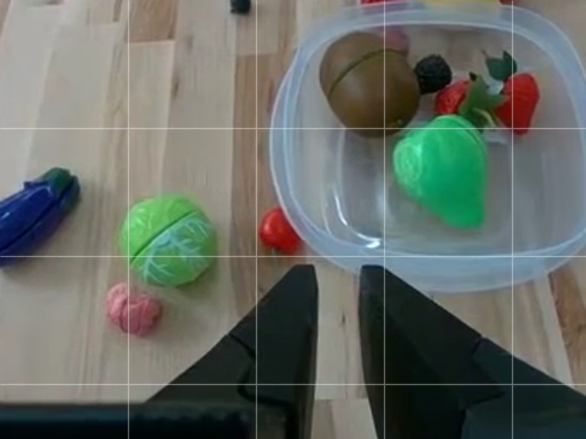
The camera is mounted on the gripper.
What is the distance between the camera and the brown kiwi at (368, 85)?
32.1 cm.
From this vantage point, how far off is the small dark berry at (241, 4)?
39.1 cm.
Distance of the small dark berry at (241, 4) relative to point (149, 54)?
7.4 cm.
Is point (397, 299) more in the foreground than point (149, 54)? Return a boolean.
True
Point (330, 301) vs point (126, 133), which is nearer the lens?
Point (330, 301).
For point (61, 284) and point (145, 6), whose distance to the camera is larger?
Point (145, 6).
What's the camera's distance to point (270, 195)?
33.6 cm.
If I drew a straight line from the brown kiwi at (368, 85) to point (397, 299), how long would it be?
25.0 cm.
